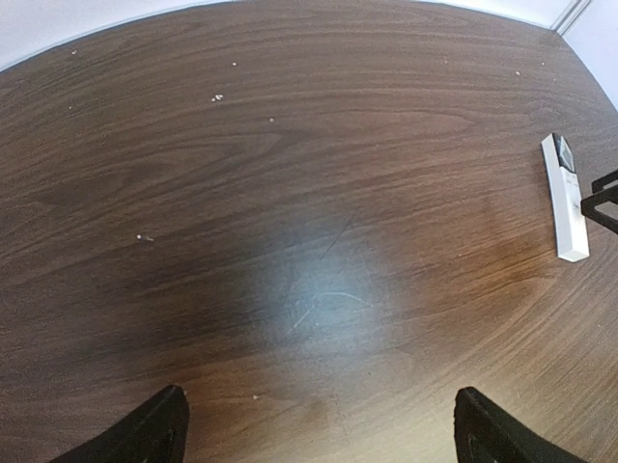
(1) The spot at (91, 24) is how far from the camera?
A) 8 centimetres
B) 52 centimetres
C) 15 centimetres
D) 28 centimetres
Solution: D
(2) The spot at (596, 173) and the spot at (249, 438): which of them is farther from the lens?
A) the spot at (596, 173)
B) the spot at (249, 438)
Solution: A
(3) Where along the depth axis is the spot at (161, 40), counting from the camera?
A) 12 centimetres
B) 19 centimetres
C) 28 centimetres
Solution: C
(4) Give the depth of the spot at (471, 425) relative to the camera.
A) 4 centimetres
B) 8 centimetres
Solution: B
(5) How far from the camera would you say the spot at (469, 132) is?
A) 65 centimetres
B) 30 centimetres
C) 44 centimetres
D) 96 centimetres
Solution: B
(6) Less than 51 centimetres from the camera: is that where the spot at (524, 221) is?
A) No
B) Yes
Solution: B
